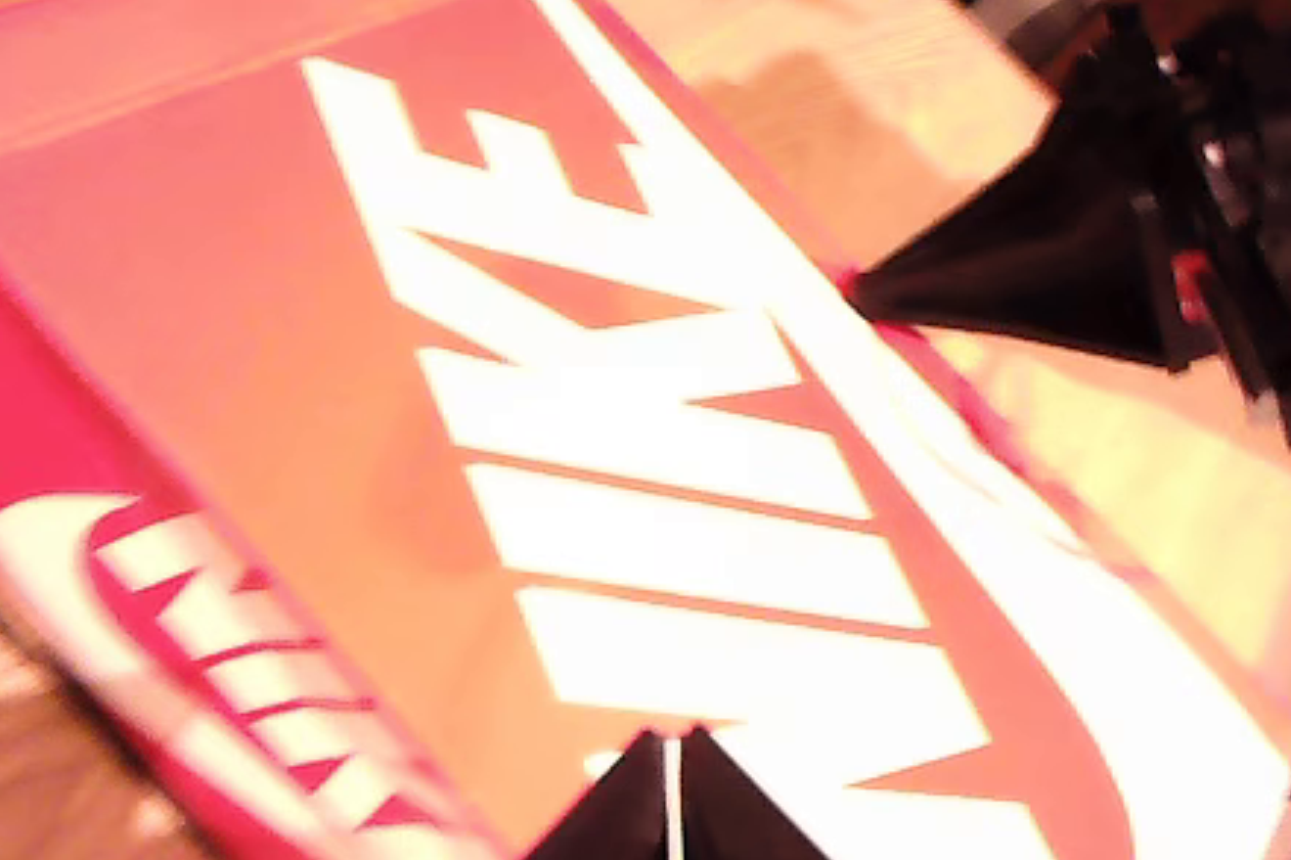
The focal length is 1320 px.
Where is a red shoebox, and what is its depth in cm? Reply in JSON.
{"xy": [394, 394], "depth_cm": 29.4}
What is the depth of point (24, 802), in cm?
32.6
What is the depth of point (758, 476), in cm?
33.3
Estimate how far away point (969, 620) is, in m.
0.343
